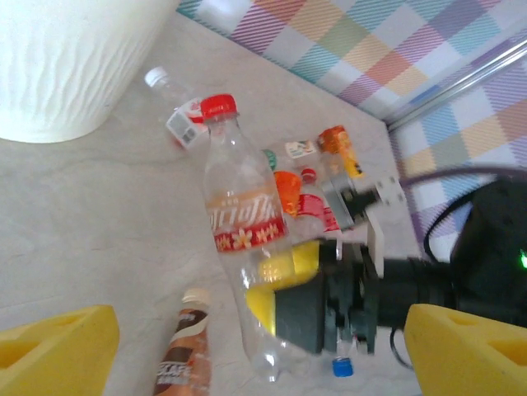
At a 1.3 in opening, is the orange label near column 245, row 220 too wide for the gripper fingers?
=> Yes
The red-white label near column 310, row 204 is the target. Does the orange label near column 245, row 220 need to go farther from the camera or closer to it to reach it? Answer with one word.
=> Farther
